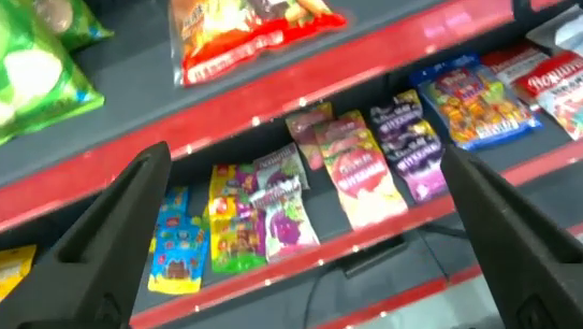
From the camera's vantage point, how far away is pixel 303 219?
0.694 meters

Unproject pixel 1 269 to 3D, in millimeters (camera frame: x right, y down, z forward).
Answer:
(-725, 262, 867)

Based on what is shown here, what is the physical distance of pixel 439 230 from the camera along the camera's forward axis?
1037 mm

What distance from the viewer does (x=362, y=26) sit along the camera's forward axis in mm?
356

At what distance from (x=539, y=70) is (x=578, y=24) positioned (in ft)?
0.455

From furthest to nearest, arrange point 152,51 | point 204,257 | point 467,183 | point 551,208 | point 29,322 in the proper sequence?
point 551,208
point 204,257
point 152,51
point 467,183
point 29,322

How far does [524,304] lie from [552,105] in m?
0.788

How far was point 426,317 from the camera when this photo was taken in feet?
3.304

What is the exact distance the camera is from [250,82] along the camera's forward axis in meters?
0.355

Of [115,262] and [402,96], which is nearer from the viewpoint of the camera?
[115,262]

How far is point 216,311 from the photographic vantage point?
103.5cm

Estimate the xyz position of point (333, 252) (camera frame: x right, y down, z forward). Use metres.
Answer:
(0.083, 0.173, 0.697)

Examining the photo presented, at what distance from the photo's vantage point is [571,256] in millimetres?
83

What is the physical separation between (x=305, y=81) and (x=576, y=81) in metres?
0.651

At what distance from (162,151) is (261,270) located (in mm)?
604

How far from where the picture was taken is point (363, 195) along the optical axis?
0.702 m

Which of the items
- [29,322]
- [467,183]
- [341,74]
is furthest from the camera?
[341,74]

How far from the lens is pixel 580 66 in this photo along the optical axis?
722 millimetres

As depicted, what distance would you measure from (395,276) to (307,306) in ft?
0.857

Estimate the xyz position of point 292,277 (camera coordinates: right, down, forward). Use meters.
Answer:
(0.004, 0.336, 1.040)

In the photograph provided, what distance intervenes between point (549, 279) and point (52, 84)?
46.0 cm

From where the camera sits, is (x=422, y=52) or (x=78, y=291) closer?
(x=78, y=291)
